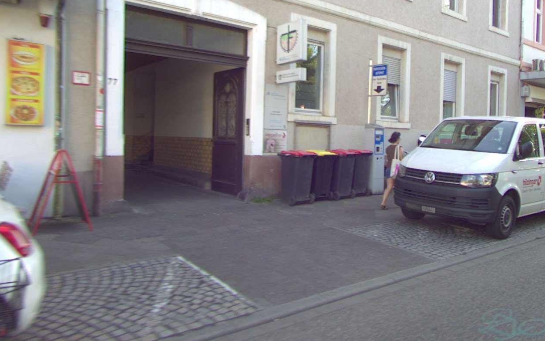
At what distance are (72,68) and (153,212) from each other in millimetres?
2584

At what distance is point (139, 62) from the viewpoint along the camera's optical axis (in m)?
14.1

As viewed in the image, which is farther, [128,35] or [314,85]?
[314,85]

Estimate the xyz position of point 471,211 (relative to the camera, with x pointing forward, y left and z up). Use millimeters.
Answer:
(6393, -3001, -599)

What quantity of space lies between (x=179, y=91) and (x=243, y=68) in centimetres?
375

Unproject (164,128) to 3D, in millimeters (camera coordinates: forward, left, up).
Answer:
(13185, 3236, 1234)

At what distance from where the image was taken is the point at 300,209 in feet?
26.9

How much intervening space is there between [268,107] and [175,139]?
173 inches

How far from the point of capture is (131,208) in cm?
765

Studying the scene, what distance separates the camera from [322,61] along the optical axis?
1013cm

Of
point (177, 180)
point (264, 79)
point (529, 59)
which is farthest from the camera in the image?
point (529, 59)

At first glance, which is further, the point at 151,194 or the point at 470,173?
the point at 151,194

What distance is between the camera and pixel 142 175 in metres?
12.7

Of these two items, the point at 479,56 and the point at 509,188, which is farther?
the point at 479,56

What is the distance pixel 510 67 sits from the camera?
15.2 meters

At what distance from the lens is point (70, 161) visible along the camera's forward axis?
7062 millimetres

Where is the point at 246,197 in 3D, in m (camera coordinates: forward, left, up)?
(8.92, 0.53, -0.53)

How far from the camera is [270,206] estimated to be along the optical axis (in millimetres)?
8308

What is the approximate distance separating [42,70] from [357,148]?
20.9 ft

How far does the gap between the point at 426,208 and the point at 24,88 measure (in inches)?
252

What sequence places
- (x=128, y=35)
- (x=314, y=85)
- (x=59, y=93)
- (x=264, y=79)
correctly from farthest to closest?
(x=314, y=85)
(x=264, y=79)
(x=128, y=35)
(x=59, y=93)

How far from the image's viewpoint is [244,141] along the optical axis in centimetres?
921

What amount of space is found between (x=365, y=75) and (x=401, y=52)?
1.86m
